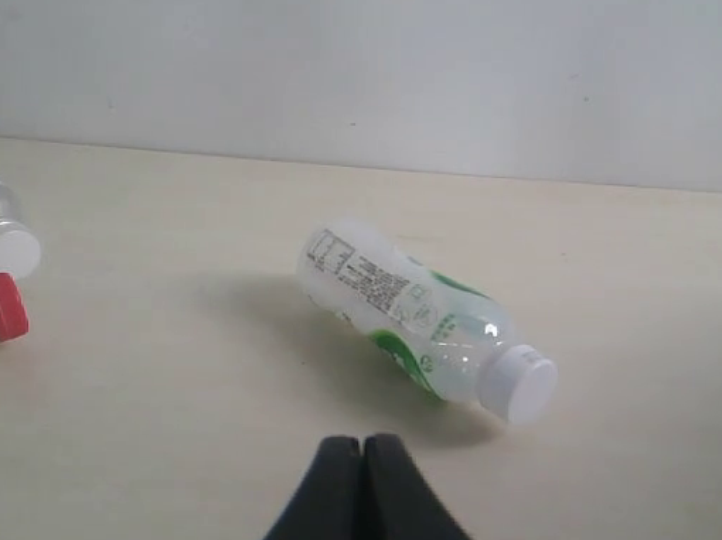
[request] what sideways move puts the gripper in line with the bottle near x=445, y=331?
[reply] Right 4.8 cm
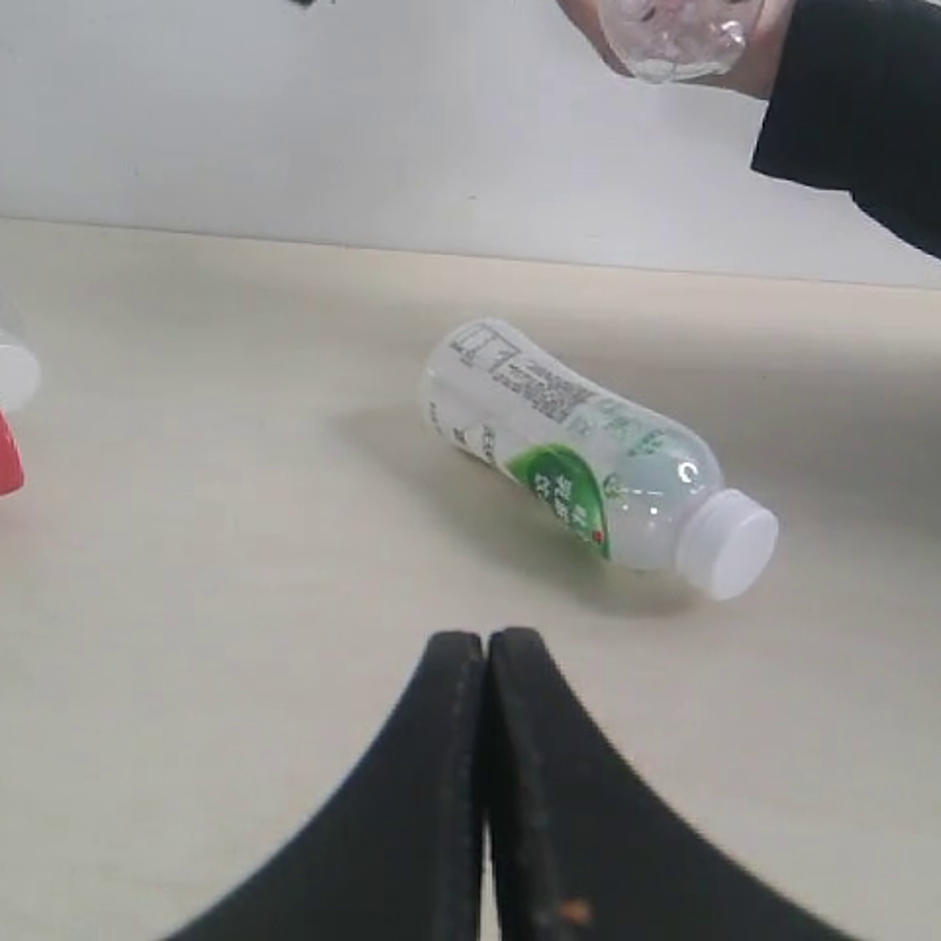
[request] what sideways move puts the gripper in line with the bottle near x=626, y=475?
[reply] Right 5.9 cm
